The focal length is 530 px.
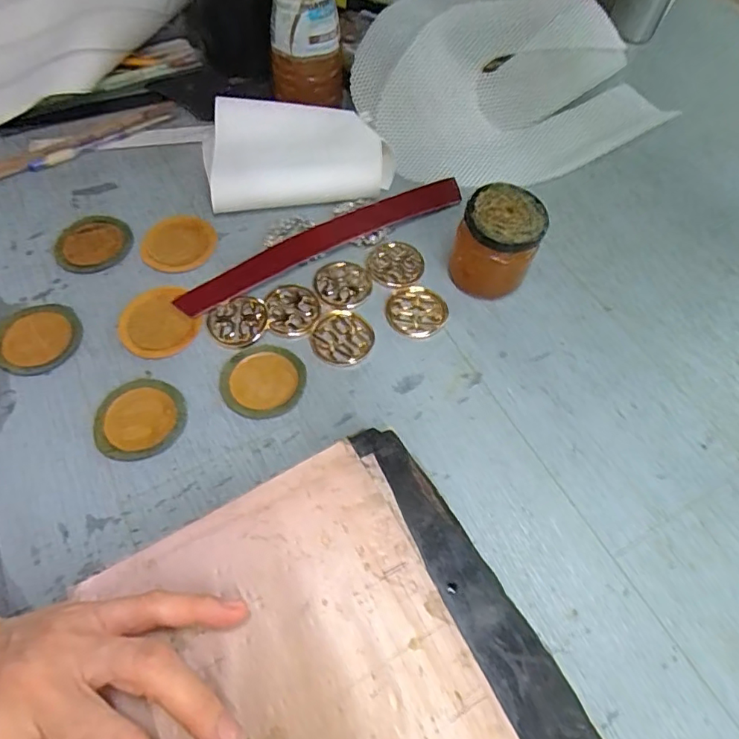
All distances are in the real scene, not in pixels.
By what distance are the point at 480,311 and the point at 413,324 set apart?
56 mm

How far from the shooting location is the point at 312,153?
45.5 centimetres

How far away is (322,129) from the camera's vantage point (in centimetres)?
47.1

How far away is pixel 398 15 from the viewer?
0.486 m

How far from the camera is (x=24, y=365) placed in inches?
14.57

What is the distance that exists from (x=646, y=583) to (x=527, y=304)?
20.9cm

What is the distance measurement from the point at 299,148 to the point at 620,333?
306 millimetres

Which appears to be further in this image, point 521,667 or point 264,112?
point 264,112

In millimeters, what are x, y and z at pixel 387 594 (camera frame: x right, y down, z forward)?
(9, 114, 268)

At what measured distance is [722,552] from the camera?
0.326 meters

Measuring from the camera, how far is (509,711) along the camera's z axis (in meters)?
0.246

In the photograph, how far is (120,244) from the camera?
0.427 meters

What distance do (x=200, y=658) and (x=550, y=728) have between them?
6.57 inches

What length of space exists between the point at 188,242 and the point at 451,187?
0.761ft

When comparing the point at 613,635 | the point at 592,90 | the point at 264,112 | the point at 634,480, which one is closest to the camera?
the point at 613,635

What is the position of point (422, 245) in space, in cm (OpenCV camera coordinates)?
(4.5, -10.4, 44.2)

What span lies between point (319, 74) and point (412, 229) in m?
0.179

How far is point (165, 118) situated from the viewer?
50.4cm

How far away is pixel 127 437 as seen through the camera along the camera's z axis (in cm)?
34.5

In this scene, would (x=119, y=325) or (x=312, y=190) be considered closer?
(x=119, y=325)

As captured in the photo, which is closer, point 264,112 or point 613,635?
point 613,635

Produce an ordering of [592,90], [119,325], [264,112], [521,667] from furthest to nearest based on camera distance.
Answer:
1. [592,90]
2. [264,112]
3. [119,325]
4. [521,667]

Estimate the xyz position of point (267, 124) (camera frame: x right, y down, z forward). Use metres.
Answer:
(-0.090, -0.216, 0.465)
